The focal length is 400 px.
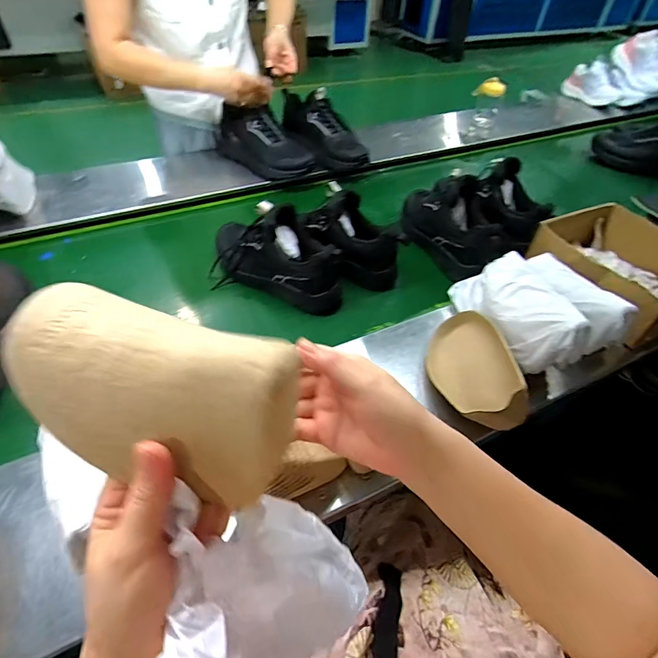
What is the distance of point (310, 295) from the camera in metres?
0.734

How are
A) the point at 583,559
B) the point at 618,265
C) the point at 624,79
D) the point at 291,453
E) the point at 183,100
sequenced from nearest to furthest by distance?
the point at 583,559
the point at 291,453
the point at 618,265
the point at 183,100
the point at 624,79

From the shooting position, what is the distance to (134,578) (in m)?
0.199

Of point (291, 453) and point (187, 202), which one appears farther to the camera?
point (187, 202)

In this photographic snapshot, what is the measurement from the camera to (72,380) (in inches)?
8.48

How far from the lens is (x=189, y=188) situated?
45.88 inches

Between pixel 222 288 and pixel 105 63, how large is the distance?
0.576m

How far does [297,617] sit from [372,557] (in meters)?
0.344

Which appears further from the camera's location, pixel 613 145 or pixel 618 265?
pixel 613 145

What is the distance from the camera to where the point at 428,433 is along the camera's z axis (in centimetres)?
27.2

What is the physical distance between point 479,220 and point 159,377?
2.505 ft

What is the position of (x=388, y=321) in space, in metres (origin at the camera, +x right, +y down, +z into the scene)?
(0.113, -0.015, 0.755)

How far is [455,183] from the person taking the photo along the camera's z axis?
0.771 metres

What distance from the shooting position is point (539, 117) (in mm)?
1645

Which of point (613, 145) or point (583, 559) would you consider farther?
point (613, 145)

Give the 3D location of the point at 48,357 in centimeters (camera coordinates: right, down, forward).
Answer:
(-15.3, 1.6, 21.7)

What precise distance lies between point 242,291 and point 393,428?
22.55 inches

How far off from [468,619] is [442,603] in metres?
0.036

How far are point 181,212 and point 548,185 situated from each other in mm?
1027

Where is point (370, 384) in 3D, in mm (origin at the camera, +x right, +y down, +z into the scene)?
(29, 38, 275)

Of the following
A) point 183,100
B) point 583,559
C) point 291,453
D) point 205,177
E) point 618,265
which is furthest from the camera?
point 205,177

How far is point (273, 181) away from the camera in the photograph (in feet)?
3.337

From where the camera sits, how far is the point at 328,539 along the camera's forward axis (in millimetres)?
373
